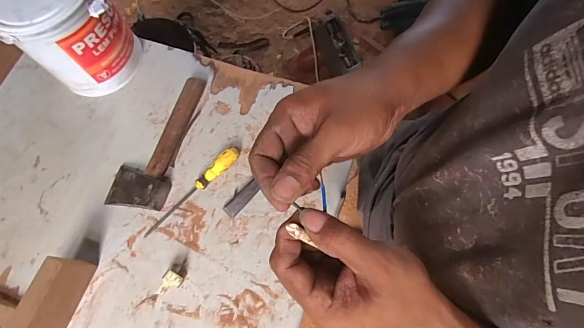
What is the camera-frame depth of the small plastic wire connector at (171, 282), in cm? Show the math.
Edge pixels: (173, 270), (158, 295)
Physical size across the view ~ 4.6 cm
Apparent size = sqrt((173 - 158)**2 + (295 - 270)**2) = 29 px
Focal length ~ 350 px
Depth = focal length * physical size / apparent size = 350 * 4.6 / 29 = 55.5 cm
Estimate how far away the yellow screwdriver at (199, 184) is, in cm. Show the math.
Edge pixels: (147, 236), (236, 147)
Physical size across the view ~ 22.6 cm
Apparent size = sqrt((236 - 147)**2 + (236 - 147)**2) = 126 px
Depth = focal length * physical size / apparent size = 350 * 22.6 / 126 = 62.8 cm
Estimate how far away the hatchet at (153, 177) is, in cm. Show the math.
Edge pixels: (191, 77), (135, 207)
Physical size across the view ~ 26.5 cm
Apparent size = sqrt((191 - 135)**2 + (207 - 77)**2) = 142 px
Depth = focal length * physical size / apparent size = 350 * 26.5 / 142 = 65.3 cm
